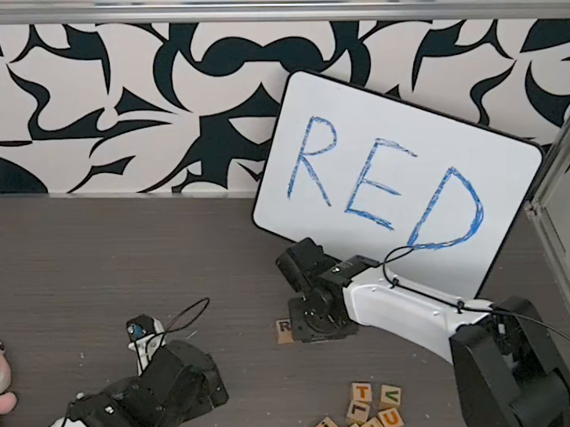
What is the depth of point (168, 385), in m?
0.626
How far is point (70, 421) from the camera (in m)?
0.577
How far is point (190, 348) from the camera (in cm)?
68.5
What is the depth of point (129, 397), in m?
0.649
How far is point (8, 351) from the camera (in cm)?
99.0
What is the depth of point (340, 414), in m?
0.932
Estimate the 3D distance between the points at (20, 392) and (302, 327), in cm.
46.2
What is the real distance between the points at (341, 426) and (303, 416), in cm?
6.4
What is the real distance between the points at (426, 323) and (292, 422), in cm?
38.1
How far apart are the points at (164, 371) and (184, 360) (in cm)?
2.5
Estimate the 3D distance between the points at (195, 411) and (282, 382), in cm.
24.7
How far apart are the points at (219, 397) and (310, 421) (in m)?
0.220
